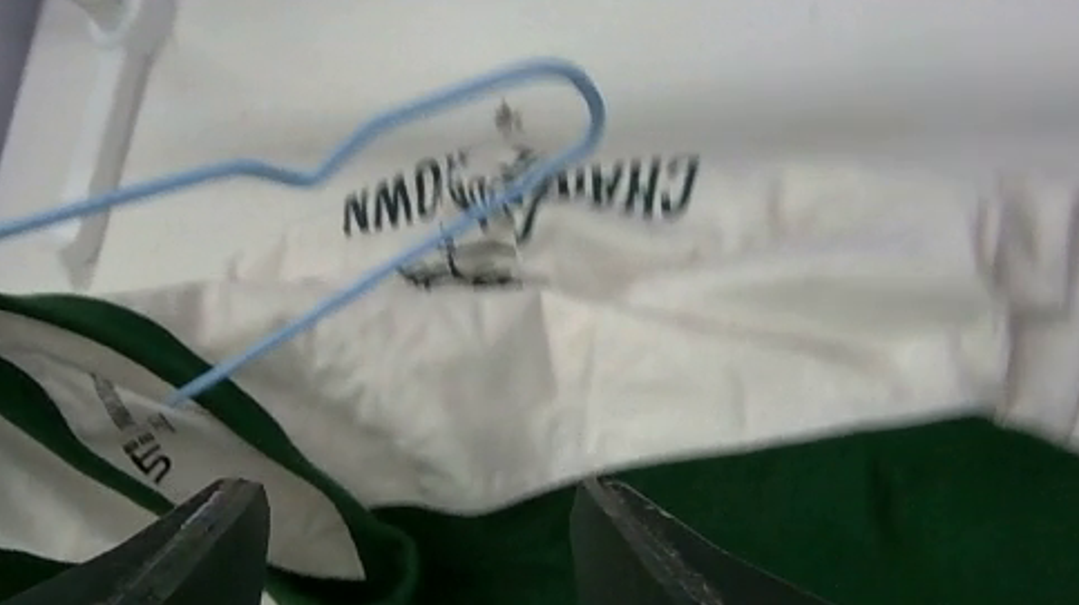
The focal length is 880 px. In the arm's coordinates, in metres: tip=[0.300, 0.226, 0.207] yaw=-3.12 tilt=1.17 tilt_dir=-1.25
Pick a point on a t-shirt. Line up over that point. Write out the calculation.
T-shirt: at (829, 360)
Going straight down, the gripper lands at: (767, 542)
Offset right in the picture ≈ 0.032 m
Offset up in the picture ≈ 0.059 m
Picture right, in the arm's axes = (cos(yaw), sin(yaw)) = (cos(-3.12), sin(-3.12)) = (-1.000, -0.022)
Picture up, in the arm's axes = (-sin(yaw), cos(yaw)) = (0.022, -1.000)
Move = offset right × picture right + offset up × picture up = 0.032 × (-1.000, -0.022) + 0.059 × (0.022, -1.000) = (-0.031, -0.060) m
Target = tip + move = (0.300, 0.226) + (-0.031, -0.060) = (0.269, 0.166) m
Length of the move = √((-0.031)² + (-0.060)²) = 0.068 m
Already lined up (within 0.02 m)? 0.068 ≥ 0.02, so no
